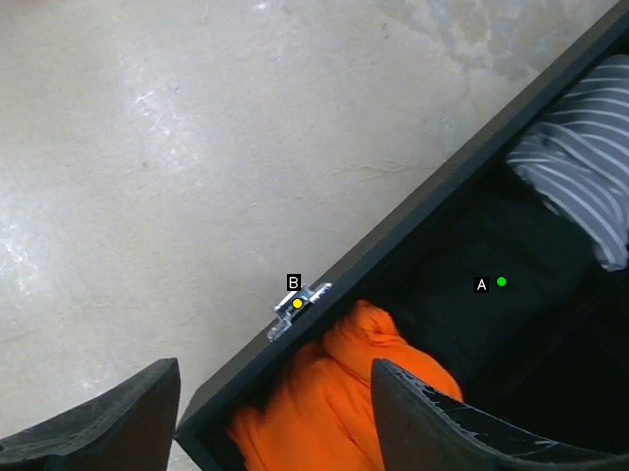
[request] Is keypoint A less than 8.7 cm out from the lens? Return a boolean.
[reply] False
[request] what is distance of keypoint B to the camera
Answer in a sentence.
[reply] It's about 18.2 cm away.
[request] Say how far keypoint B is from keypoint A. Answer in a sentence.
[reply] I get 9.2 cm.
